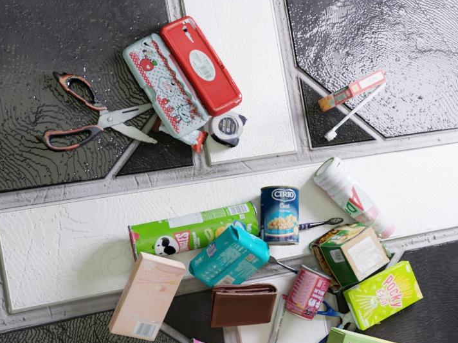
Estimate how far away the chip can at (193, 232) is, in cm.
109.7
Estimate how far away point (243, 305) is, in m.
1.098
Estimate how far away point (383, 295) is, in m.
1.203
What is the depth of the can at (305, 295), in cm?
114.4
